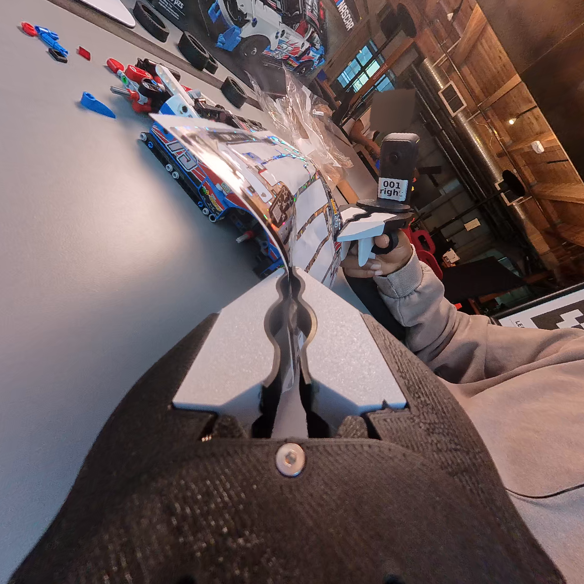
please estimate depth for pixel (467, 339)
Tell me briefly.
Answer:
The depth of pixel (467, 339) is 428 millimeters.
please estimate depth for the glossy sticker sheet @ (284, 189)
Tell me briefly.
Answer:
The depth of the glossy sticker sheet @ (284, 189) is 144 millimeters.
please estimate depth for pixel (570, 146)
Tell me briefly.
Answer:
The depth of pixel (570, 146) is 3054 millimeters.
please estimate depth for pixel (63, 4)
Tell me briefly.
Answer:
The depth of pixel (63, 4) is 230 millimeters.
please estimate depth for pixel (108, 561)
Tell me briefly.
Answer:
The depth of pixel (108, 561) is 38 millimeters.
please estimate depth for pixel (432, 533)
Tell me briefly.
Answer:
The depth of pixel (432, 533) is 41 millimeters.
